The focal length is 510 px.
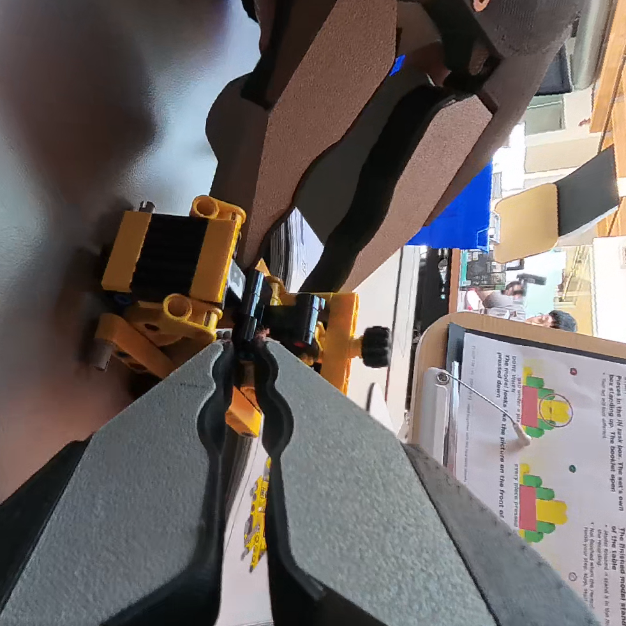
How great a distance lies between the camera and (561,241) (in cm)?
217.5

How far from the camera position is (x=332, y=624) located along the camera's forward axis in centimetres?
6.3

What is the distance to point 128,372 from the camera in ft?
0.509

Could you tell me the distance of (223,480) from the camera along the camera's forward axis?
20.7cm

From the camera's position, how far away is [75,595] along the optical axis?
5.9 centimetres

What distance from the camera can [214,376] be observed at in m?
0.113

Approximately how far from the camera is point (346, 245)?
186mm

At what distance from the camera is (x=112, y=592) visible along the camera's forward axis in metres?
0.060
